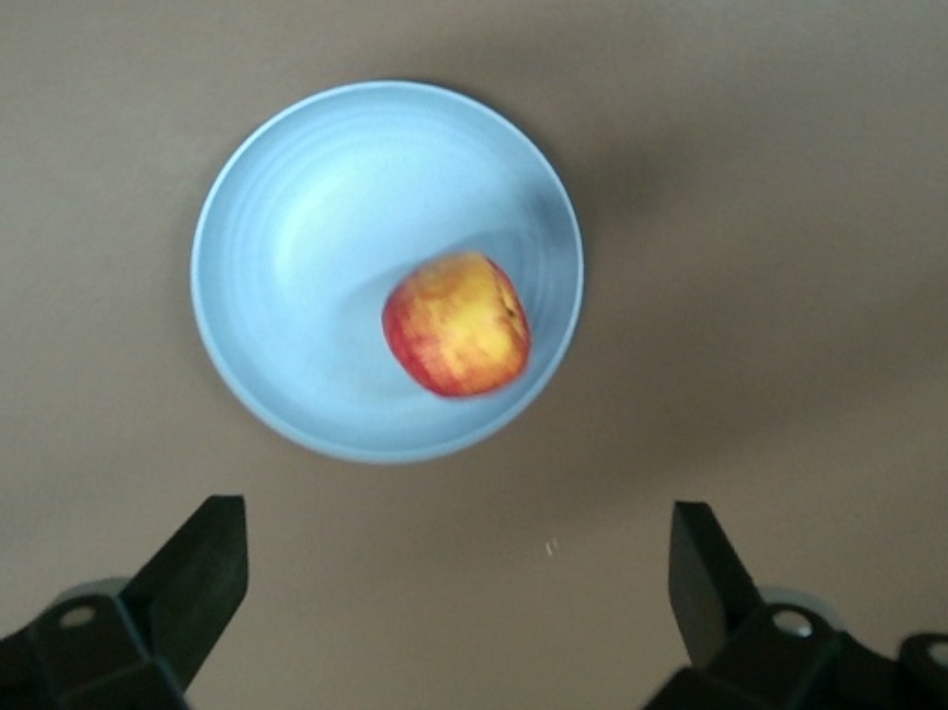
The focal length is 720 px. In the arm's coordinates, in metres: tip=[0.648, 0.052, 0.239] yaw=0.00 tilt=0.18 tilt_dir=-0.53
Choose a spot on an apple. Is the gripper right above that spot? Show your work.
Apple: pixel (454, 326)
Going straight down, the gripper lands at: (425, 338)
Offset right in the image: about 0.014 m
Offset up in the image: about 0.006 m
Image right, in the arm's axes = (cos(yaw), sin(yaw)) = (cos(0.00), sin(0.00)) = (1.000, 0.000)
Image up, in the arm's axes = (-sin(yaw), cos(yaw)) = (0.000, 1.000)
Move = offset right * image right + offset up * image up = 0.014 * (1.000, 0.000) + 0.006 * (0.000, 1.000) = (0.014, 0.006) m
Goal = tip + move = (0.648, 0.052) + (0.014, 0.006) = (0.662, 0.058) m
Length of the move = sqrt(0.014^2 + 0.006^2) = 0.015 m
Lined up (within 0.02 m)? 0.015 < 0.02, so yes
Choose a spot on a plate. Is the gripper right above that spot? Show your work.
Plate: pixel (279, 264)
Going straight down, the gripper lands at: (425, 338)
Offset right in the image: about -0.073 m
Offset up in the image: about 0.029 m
Image right, in the arm's axes = (cos(yaw), sin(yaw)) = (cos(0.00), sin(0.00)) = (1.000, 0.000)
Image up, in the arm's axes = (-sin(yaw), cos(yaw)) = (0.000, 1.000)
Move = offset right * image right + offset up * image up = -0.073 * (1.000, 0.000) + 0.029 * (0.000, 1.000) = (-0.073, 0.029) m
Goal = tip + move = (0.648, 0.052) + (-0.073, 0.029) = (0.575, 0.081) m
Length of the move = sqrt((-0.073)^2 + 0.029^2) = 0.079 m
Lined up (within 0.02 m)? 0.079 >= 0.02, so no
